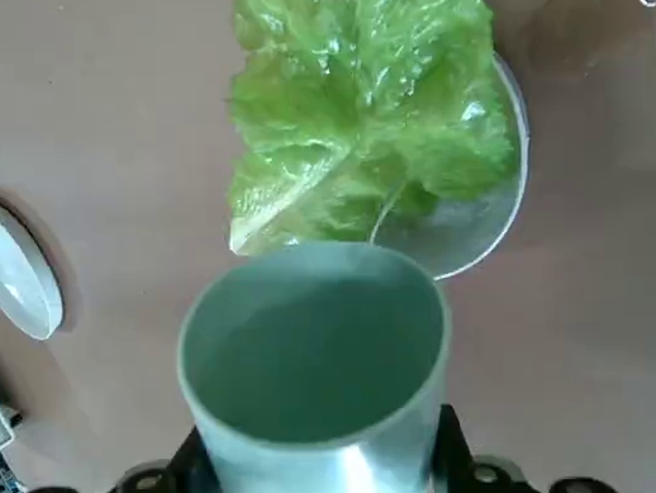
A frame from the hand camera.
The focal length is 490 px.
If I'm looking through this camera, how far away is the lettuce at 359,94? (in centimeters) Roughly is fine.
=> Maybe 20 centimetres.
Can you see whether the spot at pixel 147,109 or the spot at pixel 264,159 is farther from the camera?
=> That would be the spot at pixel 147,109.
Tell me how much more distant the bowl at 473,222 is than the green cup at 313,387. (in centimeters) Roughly is fine.
=> 4 centimetres, approximately.
Is the spot at pixel 276,180 at less than 42 centimetres from the camera? Write 1 for yes and 0 for no.
=> 1
